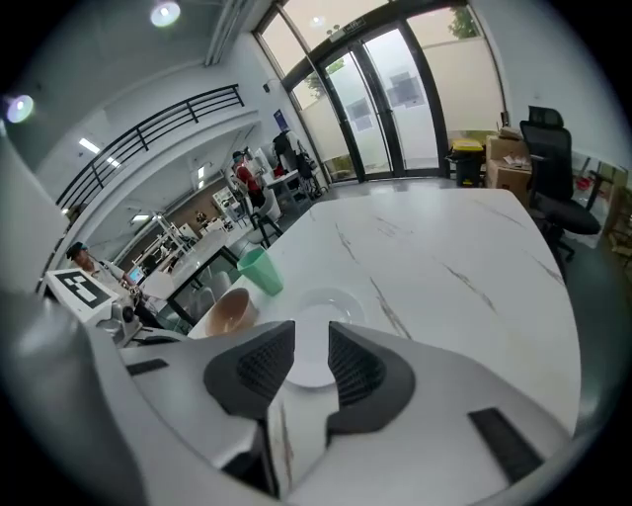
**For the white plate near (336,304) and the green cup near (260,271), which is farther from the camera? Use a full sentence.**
Of the pair the white plate near (336,304) and the green cup near (260,271), the one farther out is the green cup.

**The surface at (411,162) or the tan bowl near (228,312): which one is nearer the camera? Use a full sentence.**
The nearer to the camera, of the surface at (411,162) and the tan bowl near (228,312), is the tan bowl near (228,312).

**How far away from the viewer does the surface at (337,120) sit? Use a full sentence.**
Relative to the camera, the surface at (337,120) sits at a depth of 2.27 m.

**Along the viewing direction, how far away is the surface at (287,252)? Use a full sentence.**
The depth of the surface at (287,252) is 0.43 m.

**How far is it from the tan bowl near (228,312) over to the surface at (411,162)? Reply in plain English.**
Straight-line distance, the tan bowl near (228,312) to the surface at (411,162): 3.01 m.

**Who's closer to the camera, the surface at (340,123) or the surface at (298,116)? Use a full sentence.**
The nearer to the camera, of the surface at (340,123) and the surface at (298,116), is the surface at (340,123).

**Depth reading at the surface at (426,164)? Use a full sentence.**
In camera coordinates, the surface at (426,164) has a depth of 1.89 m.

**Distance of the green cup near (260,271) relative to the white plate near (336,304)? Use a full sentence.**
The white plate near (336,304) and the green cup near (260,271) are 0.15 m apart.

